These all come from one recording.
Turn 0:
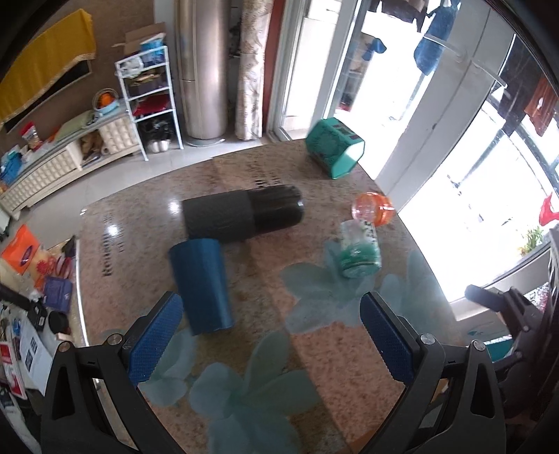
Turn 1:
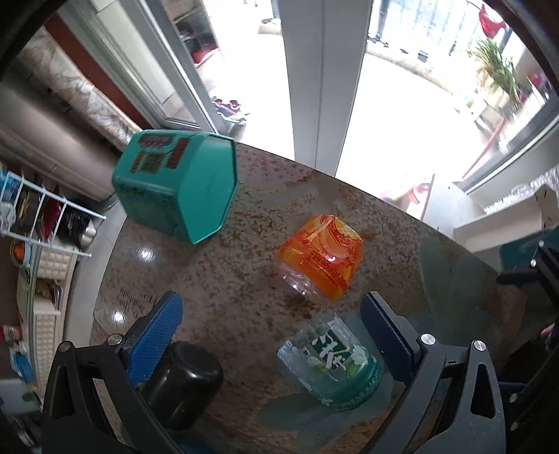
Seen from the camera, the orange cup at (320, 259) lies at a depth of 6 in.
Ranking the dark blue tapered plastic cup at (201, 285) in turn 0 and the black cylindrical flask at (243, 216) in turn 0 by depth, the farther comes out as the black cylindrical flask.
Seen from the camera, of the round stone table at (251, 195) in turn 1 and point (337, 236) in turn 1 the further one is the round stone table at (251, 195) in turn 1.
